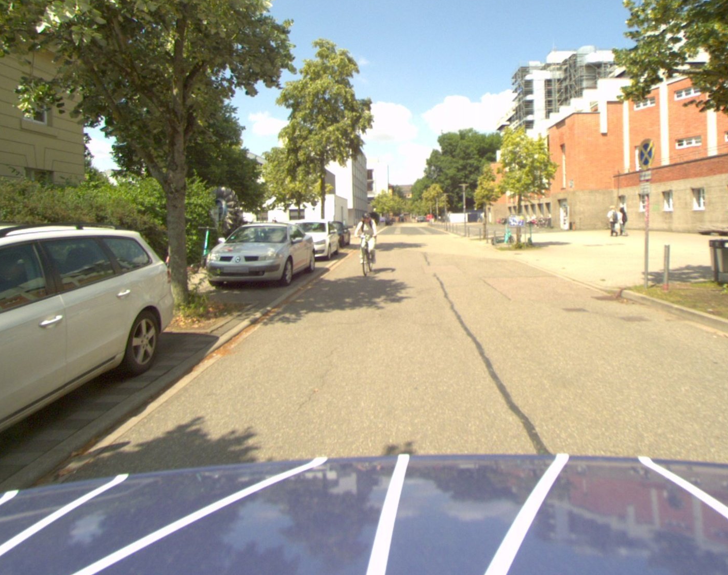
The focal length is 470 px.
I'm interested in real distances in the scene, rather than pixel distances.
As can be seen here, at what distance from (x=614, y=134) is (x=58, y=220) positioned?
35.5 m

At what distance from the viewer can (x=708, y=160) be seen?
2246 centimetres

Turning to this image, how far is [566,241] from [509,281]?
48.9ft

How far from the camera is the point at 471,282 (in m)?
12.0

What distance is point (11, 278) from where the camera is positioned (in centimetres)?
352

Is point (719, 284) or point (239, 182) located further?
point (239, 182)

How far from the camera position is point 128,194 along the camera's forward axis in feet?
48.7

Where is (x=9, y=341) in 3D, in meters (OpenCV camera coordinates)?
(-2.28, 0.32, 3.37)

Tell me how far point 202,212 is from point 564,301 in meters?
12.0

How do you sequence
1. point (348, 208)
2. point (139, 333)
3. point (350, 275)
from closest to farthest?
point (139, 333) → point (350, 275) → point (348, 208)

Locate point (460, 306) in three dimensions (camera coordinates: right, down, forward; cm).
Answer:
(192, 34, 900)

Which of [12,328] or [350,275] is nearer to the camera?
[12,328]

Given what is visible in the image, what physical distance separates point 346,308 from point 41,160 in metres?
14.0

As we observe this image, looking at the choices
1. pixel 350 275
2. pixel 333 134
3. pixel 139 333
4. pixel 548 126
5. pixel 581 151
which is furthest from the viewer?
pixel 548 126

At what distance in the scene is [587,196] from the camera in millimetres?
33663

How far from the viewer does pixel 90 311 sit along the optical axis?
4.17m

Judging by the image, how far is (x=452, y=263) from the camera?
1666cm

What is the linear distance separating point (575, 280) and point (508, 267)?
340cm

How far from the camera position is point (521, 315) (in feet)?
26.5

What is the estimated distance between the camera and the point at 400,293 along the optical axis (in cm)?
1049

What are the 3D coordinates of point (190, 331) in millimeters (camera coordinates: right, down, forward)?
(-2409, 585, 7097)

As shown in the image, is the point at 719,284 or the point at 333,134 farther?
the point at 333,134

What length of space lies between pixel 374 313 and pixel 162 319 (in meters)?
3.87
